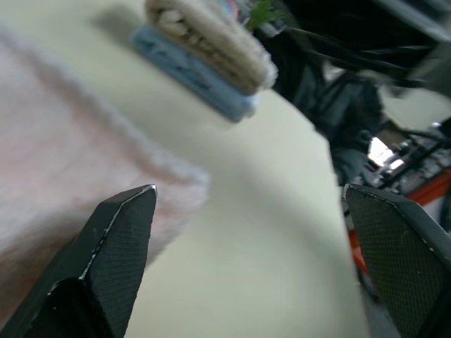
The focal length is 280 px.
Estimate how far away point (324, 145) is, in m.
0.648
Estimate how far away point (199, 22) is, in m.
0.292
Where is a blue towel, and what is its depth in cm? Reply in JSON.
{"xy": [176, 61], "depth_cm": 32.4}
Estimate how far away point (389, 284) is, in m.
0.074
